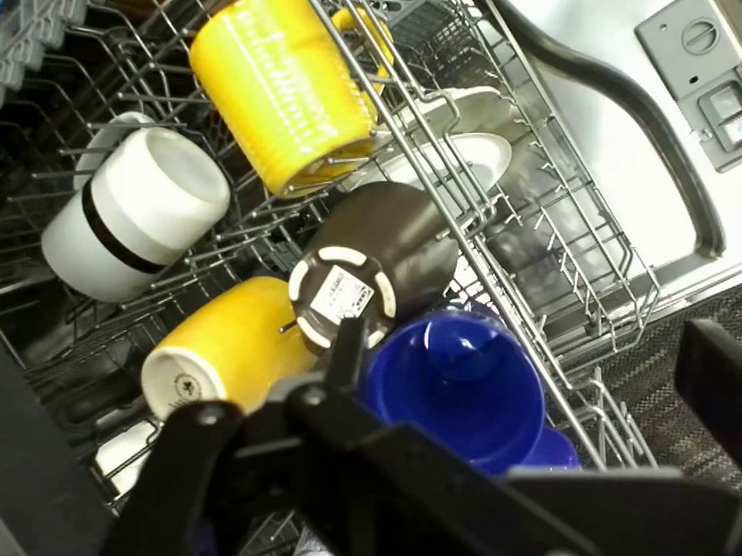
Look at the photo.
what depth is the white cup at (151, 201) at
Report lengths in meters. Somewhere near 0.375 m.
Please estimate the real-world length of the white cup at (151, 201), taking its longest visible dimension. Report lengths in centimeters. Around 13.3 cm long.
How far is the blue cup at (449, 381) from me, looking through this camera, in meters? Around 0.419 m.
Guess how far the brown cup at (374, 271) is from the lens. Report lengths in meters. About 0.301 m.
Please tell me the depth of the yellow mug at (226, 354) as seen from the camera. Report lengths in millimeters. Depth: 333 mm.
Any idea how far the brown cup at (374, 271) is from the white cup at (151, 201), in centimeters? Best guess: 17.7 cm.
